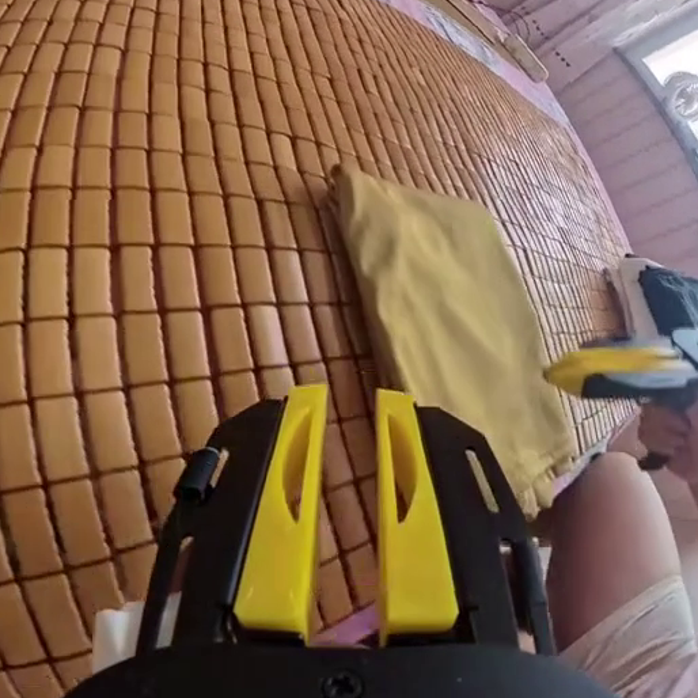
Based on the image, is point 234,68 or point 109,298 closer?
point 109,298

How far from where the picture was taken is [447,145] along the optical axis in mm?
461

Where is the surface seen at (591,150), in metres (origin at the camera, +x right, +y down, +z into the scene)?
(1.143, -0.981, 1.493)

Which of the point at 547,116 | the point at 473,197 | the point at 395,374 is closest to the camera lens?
the point at 395,374

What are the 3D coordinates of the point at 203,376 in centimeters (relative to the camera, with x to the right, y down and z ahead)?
(-8.0, 1.4, 20.2)

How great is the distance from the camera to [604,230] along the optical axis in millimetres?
862

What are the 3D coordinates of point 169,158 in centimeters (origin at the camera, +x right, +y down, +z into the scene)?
(-12.1, -13.1, 22.8)

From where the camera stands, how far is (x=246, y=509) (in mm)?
76

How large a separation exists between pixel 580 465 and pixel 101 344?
0.556 metres

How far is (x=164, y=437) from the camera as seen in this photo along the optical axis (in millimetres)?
181

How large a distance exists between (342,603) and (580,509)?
423 millimetres

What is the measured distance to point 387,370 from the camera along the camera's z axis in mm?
268

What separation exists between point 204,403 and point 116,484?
63 millimetres

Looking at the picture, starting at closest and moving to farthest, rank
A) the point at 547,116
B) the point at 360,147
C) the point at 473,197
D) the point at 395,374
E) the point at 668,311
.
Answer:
the point at 395,374 → the point at 360,147 → the point at 473,197 → the point at 668,311 → the point at 547,116

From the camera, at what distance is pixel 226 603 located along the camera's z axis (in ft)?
0.187

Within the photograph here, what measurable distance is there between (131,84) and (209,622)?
0.336 m

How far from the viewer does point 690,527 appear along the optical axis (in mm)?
1197

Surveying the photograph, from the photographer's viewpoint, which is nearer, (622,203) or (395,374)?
(395,374)

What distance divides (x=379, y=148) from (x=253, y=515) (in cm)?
38.3

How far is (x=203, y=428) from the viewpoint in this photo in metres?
0.194

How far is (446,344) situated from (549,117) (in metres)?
1.065

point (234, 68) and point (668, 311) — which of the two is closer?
point (234, 68)

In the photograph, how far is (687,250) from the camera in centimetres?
124.2
